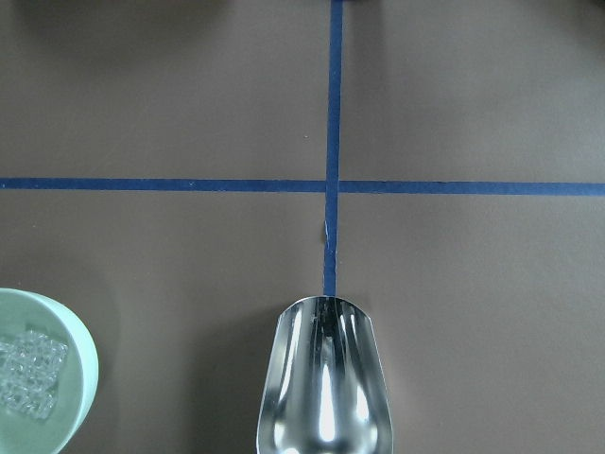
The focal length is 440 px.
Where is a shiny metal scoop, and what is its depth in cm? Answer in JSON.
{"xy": [324, 406], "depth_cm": 32.6}
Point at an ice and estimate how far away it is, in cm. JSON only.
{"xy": [32, 359], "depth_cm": 36.6}
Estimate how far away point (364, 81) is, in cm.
36.2
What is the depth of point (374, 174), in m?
0.36
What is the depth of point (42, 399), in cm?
36.4
